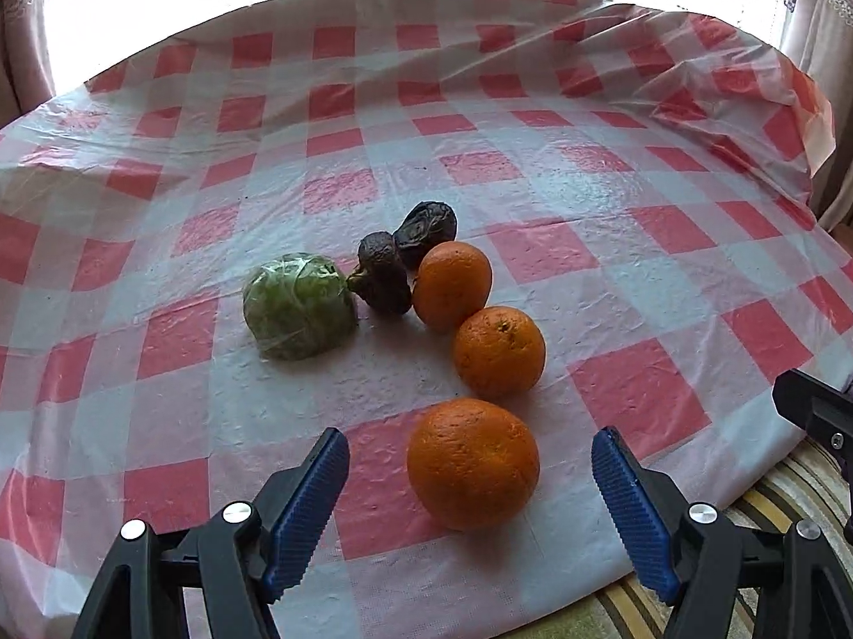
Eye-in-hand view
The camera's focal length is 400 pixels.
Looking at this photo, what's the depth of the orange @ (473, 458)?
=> About 11.3 cm
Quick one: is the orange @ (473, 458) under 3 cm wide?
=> No
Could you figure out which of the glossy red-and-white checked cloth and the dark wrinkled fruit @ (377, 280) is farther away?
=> The glossy red-and-white checked cloth
